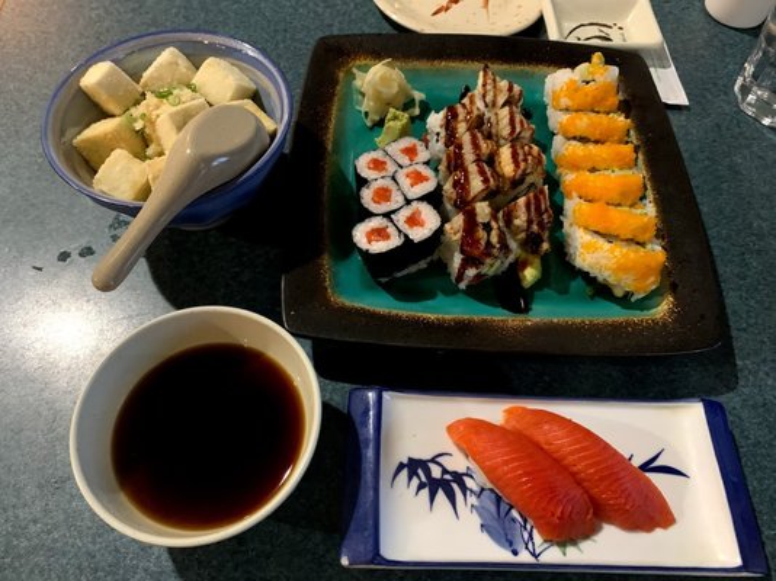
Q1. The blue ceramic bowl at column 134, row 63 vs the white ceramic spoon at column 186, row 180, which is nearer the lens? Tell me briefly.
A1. Should be the white ceramic spoon.

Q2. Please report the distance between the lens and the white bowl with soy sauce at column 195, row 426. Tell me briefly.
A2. Estimated at 44.0 cm.

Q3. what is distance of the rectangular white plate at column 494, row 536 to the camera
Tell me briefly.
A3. 43.3 cm, roughly.

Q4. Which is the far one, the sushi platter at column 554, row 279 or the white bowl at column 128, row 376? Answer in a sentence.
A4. It would be the sushi platter.

